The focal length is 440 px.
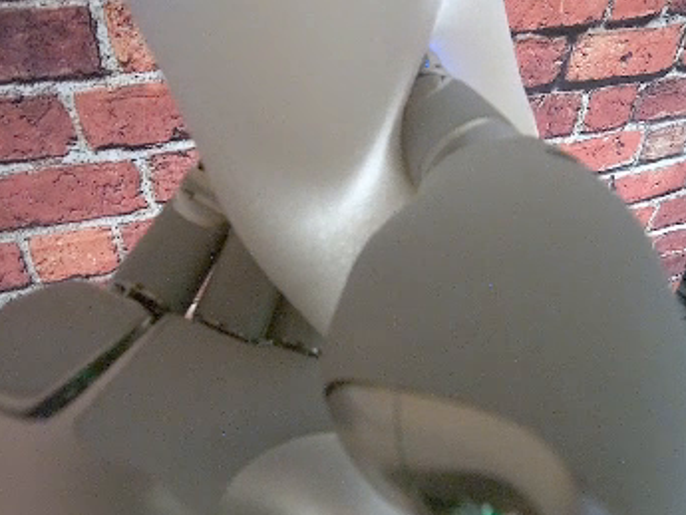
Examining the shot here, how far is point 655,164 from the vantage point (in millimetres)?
734

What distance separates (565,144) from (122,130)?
1.915ft

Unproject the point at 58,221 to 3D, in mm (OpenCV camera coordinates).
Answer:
(-306, -36, 466)

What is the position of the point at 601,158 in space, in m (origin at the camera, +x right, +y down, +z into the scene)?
(0.394, -0.142, 0.684)

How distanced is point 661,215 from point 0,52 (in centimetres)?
98.1

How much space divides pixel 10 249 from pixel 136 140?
178 millimetres

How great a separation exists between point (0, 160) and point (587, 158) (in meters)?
0.75

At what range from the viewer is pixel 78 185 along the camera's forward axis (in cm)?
45.5

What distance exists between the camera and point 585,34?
565 millimetres

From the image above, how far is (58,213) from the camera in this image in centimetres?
46.3

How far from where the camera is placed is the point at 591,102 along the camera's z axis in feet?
2.04

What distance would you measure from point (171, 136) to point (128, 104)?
0.161 ft

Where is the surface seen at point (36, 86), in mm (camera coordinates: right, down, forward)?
(-286, -148, 399)

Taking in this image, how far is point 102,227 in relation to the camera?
48.5cm

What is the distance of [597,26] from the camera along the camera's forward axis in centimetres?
56.5

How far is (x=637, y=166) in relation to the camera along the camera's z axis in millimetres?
721

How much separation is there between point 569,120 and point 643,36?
0.13 meters

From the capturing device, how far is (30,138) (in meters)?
0.42
